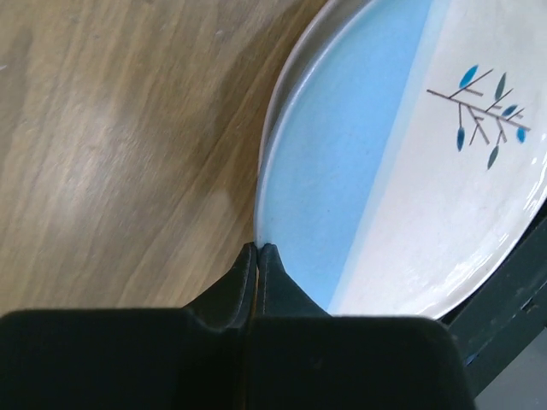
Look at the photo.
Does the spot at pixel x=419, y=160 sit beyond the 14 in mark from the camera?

nope

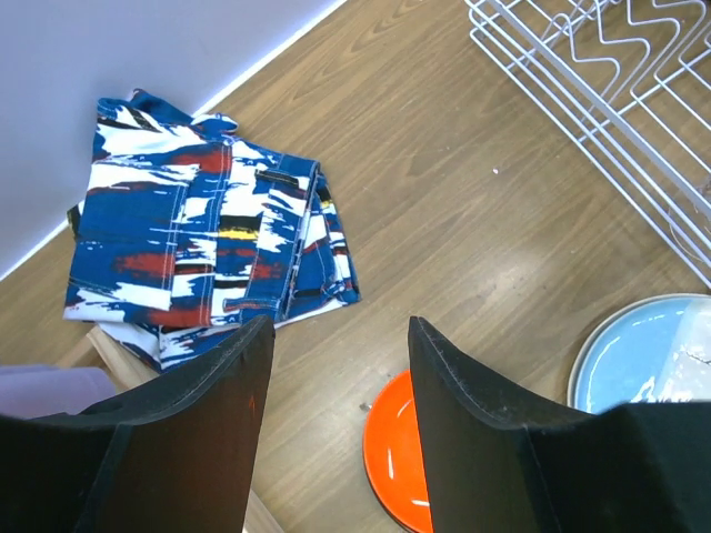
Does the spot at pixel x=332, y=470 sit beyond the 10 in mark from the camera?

yep

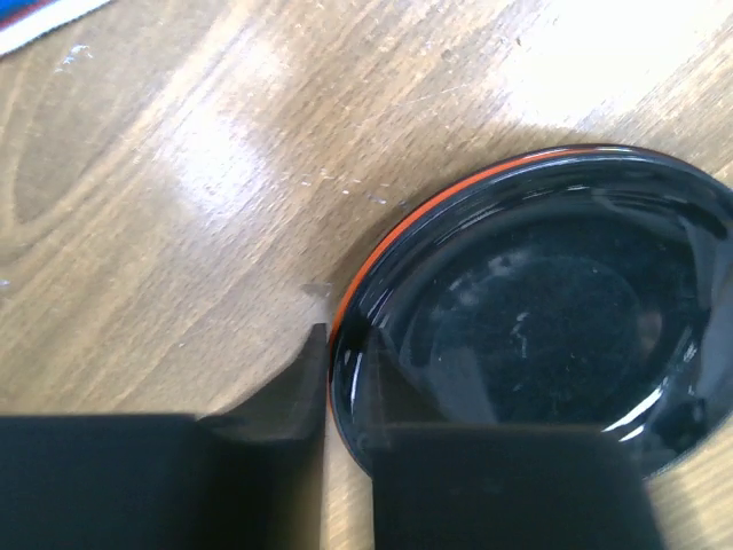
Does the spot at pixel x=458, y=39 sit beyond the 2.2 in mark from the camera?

yep

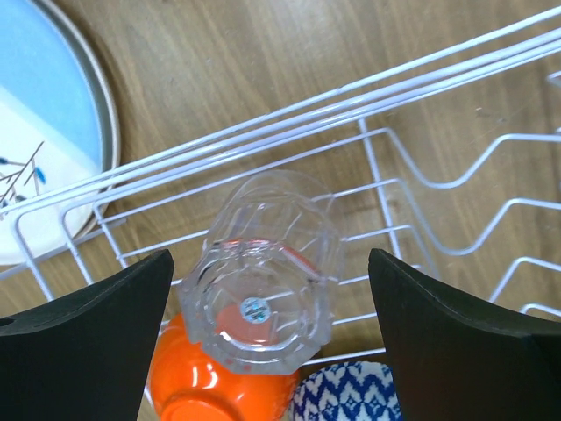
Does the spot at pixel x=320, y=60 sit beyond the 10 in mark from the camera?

nope

